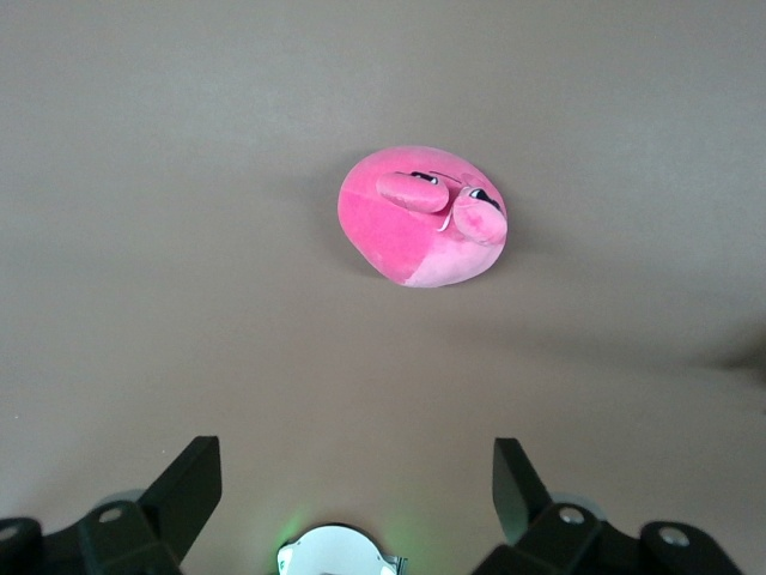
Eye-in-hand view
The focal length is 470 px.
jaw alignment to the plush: right: 4.4 cm, up: 10.9 cm
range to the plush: 42.5 cm
